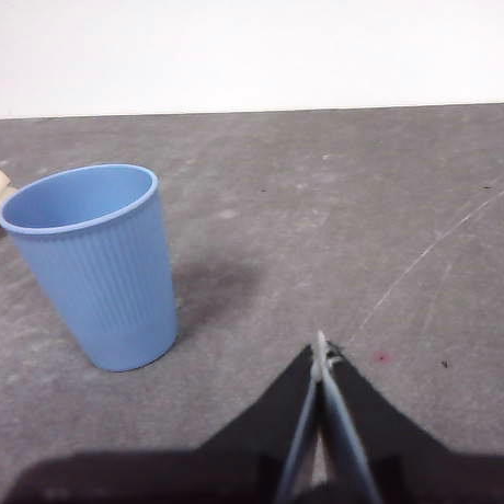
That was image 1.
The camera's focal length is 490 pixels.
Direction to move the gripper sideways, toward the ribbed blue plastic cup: left.
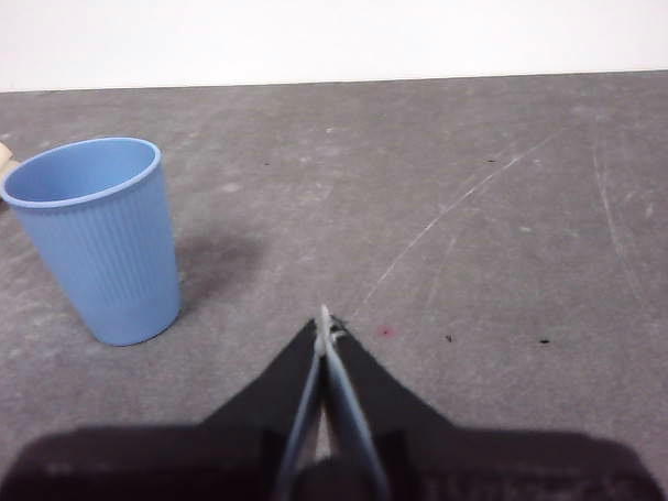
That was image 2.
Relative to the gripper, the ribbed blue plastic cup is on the left.
